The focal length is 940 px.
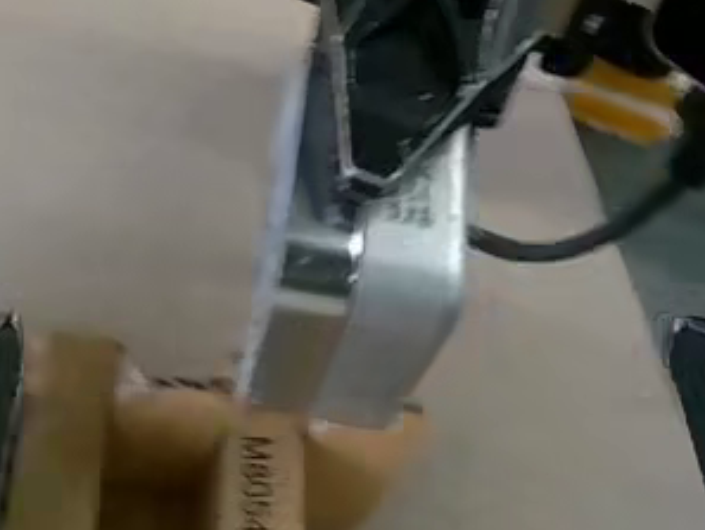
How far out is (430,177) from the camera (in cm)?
11.7

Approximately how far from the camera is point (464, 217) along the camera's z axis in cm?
11.7

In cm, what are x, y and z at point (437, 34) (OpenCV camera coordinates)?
(1.1, -3.0, 12.2)

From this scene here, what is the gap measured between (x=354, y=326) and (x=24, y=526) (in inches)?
3.71

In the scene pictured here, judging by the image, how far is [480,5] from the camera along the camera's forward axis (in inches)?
4.87

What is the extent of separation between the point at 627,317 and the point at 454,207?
21.8cm

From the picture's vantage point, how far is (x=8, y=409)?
9.8 cm

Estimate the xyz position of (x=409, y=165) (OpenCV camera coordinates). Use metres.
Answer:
(0.007, -0.012, 0.116)

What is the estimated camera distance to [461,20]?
0.400 ft

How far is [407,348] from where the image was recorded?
0.117m

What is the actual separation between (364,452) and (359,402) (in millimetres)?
89

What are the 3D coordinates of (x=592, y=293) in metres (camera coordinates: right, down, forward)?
(0.079, 0.010, 0.321)

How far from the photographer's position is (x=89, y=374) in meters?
0.197

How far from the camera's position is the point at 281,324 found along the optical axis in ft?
0.376

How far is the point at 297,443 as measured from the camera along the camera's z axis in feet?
0.655
